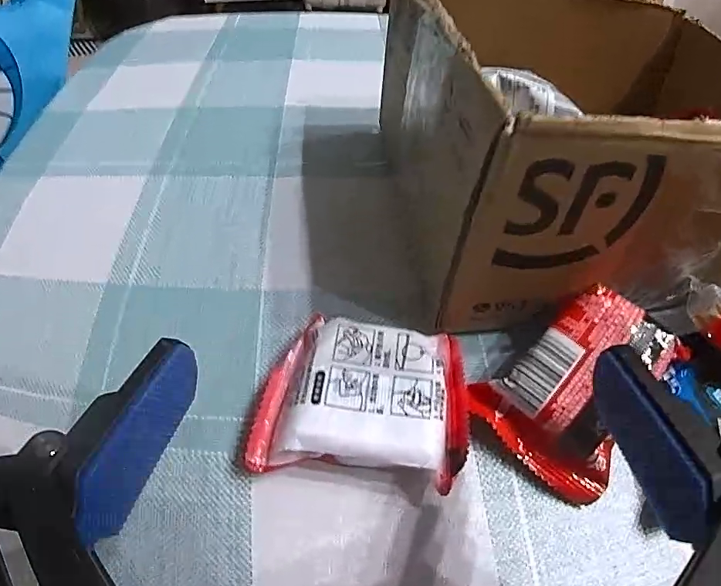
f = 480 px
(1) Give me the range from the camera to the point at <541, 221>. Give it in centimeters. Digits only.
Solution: 17.9
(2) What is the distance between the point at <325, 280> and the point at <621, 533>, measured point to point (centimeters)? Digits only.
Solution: 20.6
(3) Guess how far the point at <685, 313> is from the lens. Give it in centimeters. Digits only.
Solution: 23.9
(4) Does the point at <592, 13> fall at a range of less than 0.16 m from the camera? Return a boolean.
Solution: false
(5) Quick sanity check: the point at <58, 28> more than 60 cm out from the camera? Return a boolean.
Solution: false
